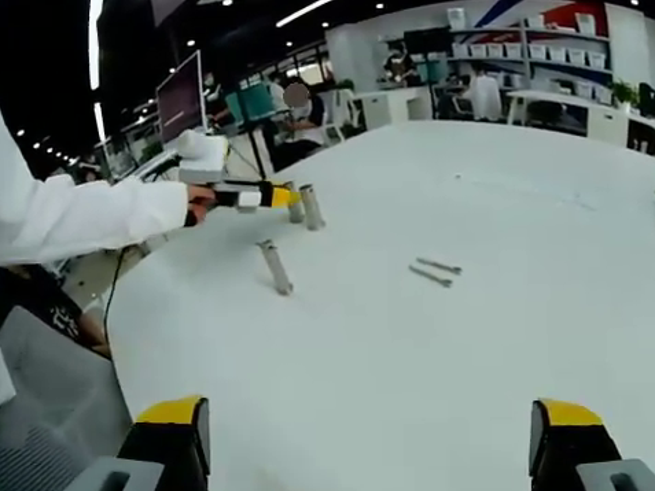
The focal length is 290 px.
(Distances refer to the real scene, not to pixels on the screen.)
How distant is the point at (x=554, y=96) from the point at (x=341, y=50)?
approx. 4.4 metres

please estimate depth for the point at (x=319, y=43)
approx. 5.2 metres

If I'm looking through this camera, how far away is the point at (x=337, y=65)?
approx. 5.3 metres

